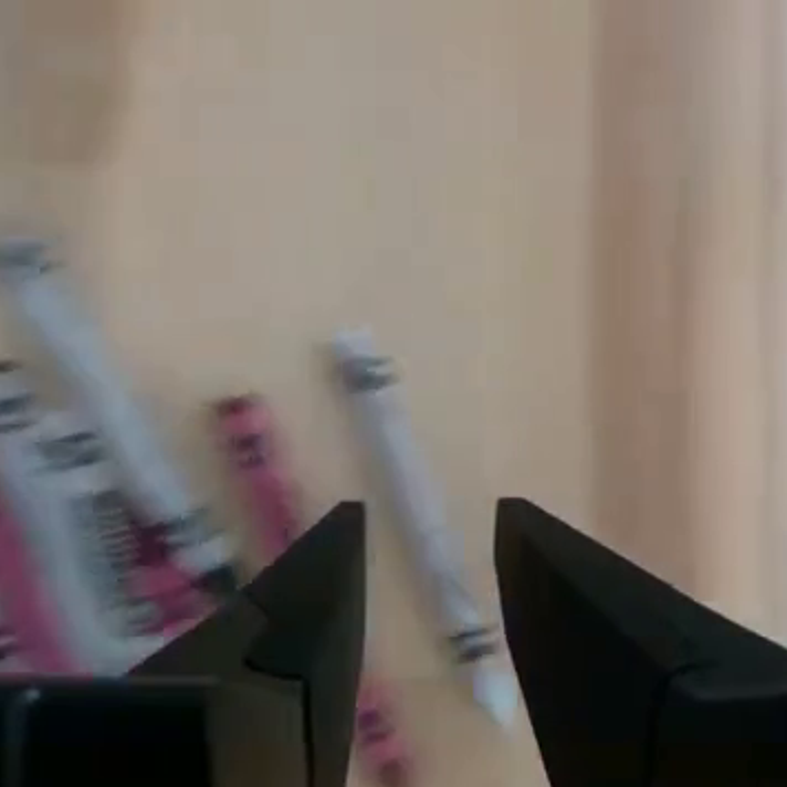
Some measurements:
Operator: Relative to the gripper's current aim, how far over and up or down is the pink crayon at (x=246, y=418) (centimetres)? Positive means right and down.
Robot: (-3.6, -0.1)
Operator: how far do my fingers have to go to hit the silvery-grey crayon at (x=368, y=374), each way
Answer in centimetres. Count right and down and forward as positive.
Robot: (-1.2, -0.7, 5.2)
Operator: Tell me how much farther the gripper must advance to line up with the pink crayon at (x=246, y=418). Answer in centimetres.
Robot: 4.1
